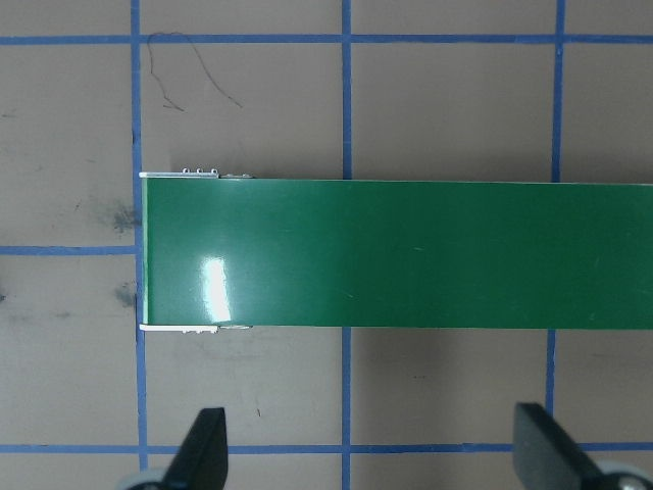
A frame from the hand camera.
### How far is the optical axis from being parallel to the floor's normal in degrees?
3

